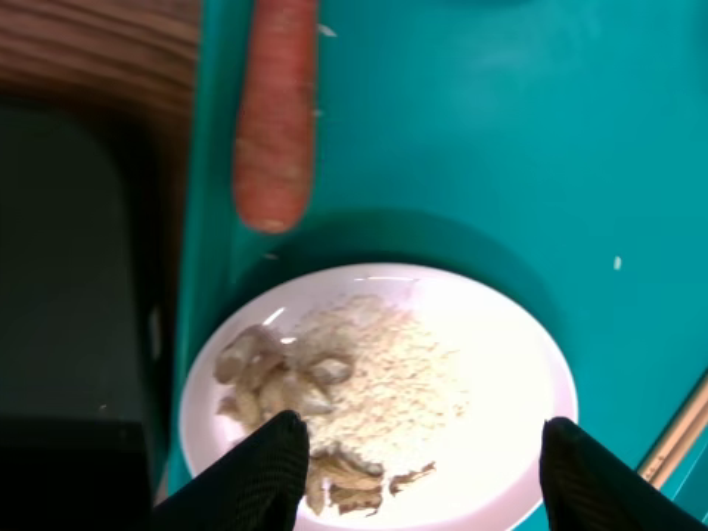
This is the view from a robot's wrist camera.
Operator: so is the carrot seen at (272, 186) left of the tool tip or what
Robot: yep
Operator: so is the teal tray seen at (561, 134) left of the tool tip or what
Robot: nope
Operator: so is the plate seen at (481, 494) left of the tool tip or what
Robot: nope
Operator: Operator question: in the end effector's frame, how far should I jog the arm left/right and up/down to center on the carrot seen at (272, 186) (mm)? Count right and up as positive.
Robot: (-54, 23)
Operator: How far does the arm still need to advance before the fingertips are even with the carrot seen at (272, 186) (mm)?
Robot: 94
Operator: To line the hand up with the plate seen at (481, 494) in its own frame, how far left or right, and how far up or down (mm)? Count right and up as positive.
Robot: (31, -158)
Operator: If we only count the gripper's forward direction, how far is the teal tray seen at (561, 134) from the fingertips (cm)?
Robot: 13.0
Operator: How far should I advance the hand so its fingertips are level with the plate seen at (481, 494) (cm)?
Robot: 11.2
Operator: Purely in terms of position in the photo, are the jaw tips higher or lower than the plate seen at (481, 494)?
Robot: higher
